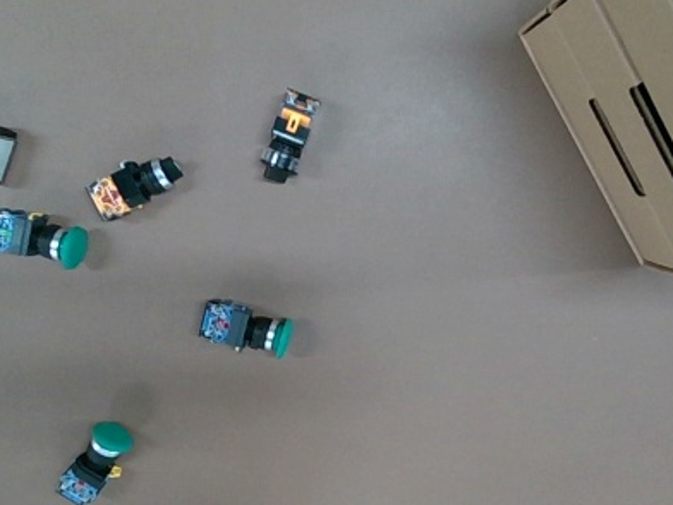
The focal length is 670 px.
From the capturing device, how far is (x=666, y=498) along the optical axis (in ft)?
2.081

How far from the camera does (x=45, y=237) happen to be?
0.589 meters

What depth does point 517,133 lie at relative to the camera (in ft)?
1.963

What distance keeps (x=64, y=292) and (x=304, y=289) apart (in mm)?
219

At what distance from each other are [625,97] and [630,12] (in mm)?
76

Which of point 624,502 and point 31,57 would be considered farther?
point 624,502

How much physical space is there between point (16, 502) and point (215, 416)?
21.6 cm

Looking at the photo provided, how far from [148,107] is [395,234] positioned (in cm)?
24.3

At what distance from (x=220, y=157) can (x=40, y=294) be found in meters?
0.209

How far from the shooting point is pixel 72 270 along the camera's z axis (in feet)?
2.022

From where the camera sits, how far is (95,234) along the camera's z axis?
613mm

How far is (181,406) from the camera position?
2.065 feet

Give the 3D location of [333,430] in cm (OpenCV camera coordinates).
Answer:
(-0.2, 17.2, 63.1)

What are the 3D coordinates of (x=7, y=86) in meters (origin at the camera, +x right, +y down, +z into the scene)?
(-0.282, -0.141, 0.600)

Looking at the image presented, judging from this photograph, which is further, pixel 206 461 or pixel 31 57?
pixel 206 461

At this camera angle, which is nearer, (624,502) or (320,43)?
(320,43)

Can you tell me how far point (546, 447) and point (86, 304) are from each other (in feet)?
1.506

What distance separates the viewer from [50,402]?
2.069 ft

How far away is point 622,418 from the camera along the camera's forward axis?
0.626 m

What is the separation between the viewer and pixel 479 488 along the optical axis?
2.084 feet

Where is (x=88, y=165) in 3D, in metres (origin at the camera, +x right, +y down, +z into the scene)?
(-0.218, -0.075, 0.606)
